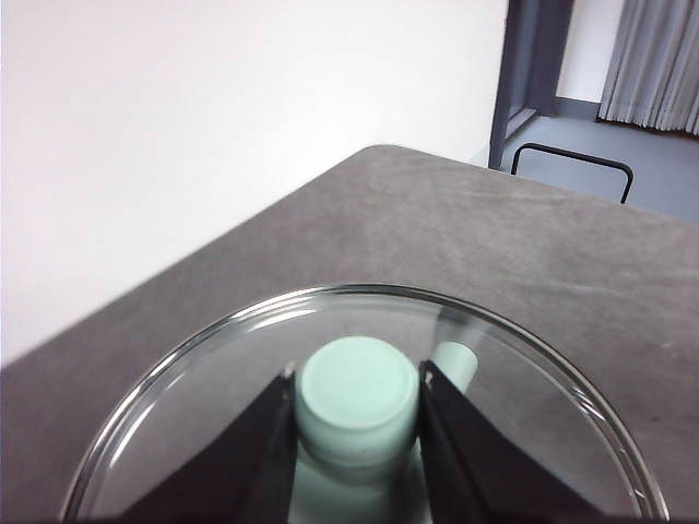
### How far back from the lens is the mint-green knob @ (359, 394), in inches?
4.3 inches.

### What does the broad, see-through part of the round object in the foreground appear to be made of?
It appears to be made of clear glass with a shiny rim.

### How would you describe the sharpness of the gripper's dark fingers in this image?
The dark fingers appear blurred and out of focus.

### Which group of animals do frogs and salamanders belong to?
Frogs and salamanders are amphibians.

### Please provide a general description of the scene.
A dark gripper is positioned at a rounded, pale green part on top of a transparent circular object with a shiny rim. Behind it are a mottled grey surface and a plain white area. A dark upright frame, a thin black bar and a pleated grey curtain are visible towards the upper right.

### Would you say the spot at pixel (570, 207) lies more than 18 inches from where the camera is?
Yep.

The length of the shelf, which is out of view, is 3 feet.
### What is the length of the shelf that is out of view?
The shelf is 3 feet long.

